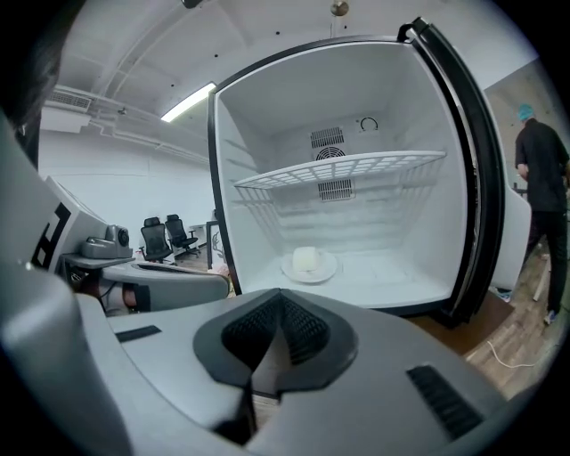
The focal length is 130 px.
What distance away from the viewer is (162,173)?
113.22 inches

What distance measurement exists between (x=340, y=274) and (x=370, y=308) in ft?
0.316

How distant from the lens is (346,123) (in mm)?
296

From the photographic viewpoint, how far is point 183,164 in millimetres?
3452

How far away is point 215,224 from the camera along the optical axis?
450mm

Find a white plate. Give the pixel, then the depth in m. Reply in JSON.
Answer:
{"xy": [327, 269], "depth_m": 0.279}

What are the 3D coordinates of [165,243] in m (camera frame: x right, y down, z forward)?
(-2.492, 0.381, 2.271)

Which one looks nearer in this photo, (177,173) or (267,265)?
(267,265)

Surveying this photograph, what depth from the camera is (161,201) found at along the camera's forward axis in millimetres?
2852

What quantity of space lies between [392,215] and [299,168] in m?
0.293

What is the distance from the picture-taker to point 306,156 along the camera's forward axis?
0.353 metres

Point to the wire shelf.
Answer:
[343,168]

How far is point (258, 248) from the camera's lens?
11.90 inches

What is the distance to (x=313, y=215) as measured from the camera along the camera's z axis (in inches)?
15.00

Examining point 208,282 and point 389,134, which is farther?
point 389,134

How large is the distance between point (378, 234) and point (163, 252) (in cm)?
333.4

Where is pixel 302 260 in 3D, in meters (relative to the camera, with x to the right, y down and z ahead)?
(0.040, 0.077, 0.288)

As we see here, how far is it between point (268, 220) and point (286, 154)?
0.204m

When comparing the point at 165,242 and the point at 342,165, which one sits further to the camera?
the point at 165,242
